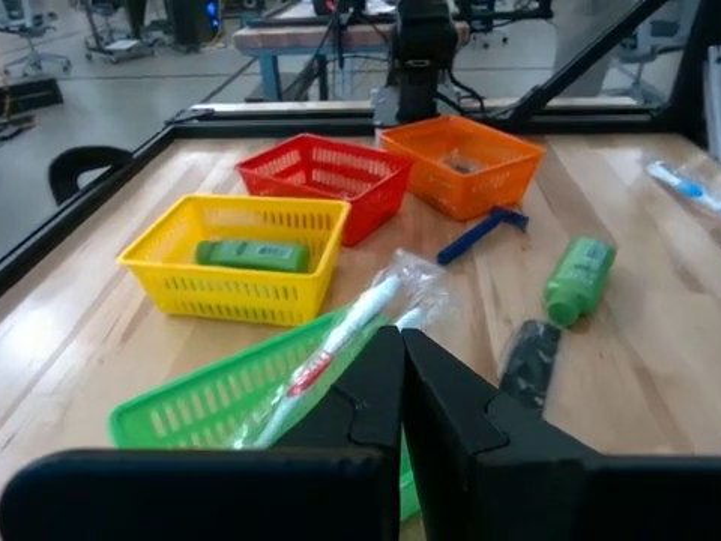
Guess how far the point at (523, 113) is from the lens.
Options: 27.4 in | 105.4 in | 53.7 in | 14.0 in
27.4 in
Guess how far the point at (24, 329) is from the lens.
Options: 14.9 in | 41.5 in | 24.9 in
14.9 in
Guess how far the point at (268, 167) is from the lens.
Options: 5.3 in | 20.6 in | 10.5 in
20.6 in
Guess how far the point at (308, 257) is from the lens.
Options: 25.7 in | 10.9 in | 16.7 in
16.7 in
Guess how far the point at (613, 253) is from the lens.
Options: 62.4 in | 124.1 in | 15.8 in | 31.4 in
15.8 in
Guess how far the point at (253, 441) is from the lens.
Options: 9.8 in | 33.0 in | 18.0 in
9.8 in
